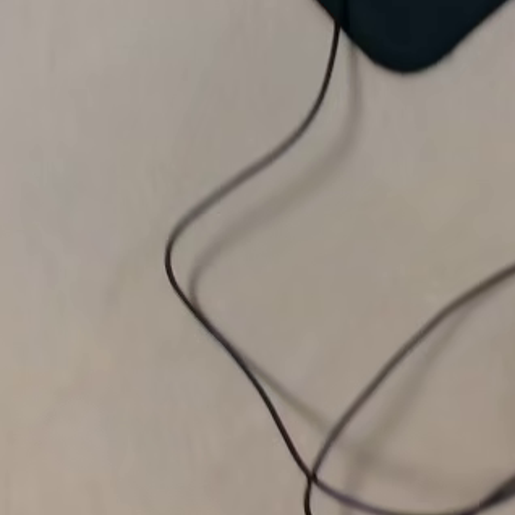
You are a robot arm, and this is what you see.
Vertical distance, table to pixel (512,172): 0.0 cm.
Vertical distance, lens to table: 39.5 cm.
